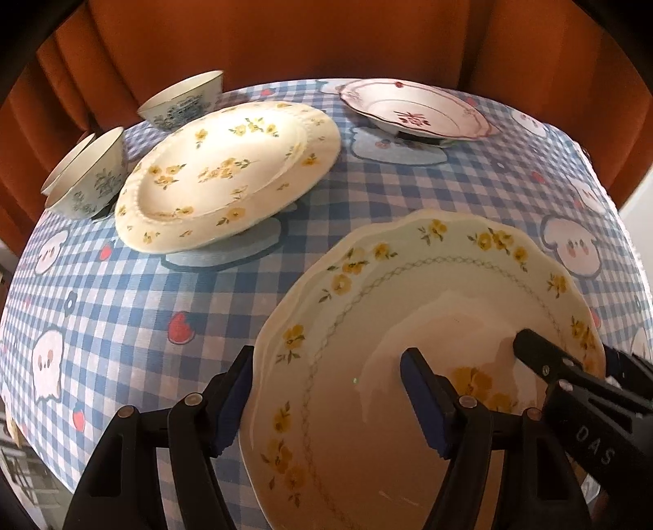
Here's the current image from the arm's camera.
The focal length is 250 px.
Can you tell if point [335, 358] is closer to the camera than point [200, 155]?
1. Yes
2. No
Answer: 1
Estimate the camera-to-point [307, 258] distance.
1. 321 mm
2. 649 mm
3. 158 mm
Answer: 3
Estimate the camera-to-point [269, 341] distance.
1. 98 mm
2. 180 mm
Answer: 1
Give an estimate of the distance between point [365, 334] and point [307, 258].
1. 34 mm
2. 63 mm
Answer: 2
